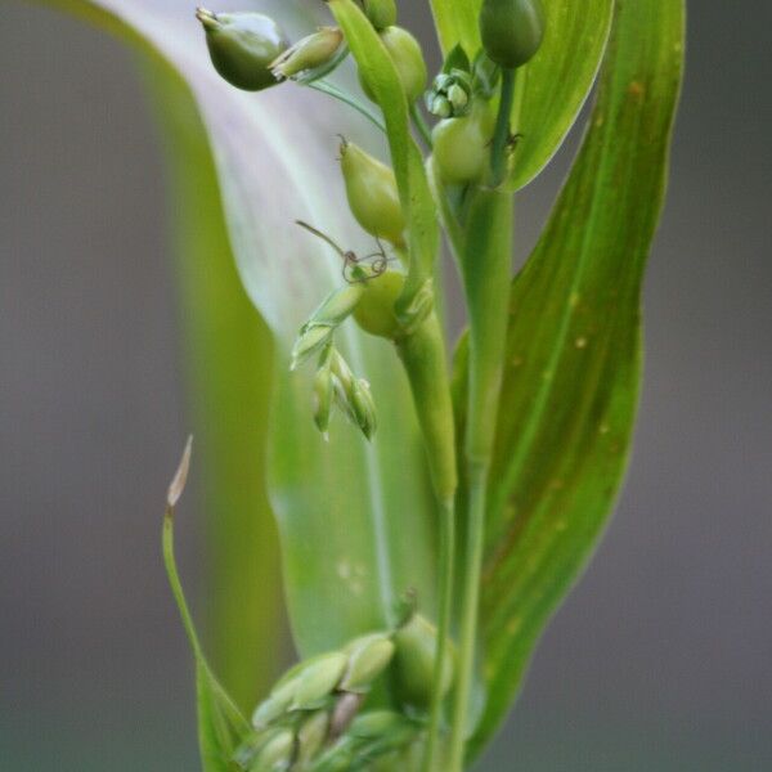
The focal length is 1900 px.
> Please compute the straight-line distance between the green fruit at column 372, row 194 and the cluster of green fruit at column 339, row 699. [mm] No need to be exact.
47
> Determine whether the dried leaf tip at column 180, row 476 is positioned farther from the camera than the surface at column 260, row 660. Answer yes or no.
No
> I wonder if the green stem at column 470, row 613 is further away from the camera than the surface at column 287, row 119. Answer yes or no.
No
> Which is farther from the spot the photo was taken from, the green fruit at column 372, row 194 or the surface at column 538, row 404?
surface at column 538, row 404
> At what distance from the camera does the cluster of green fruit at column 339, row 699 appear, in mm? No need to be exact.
178
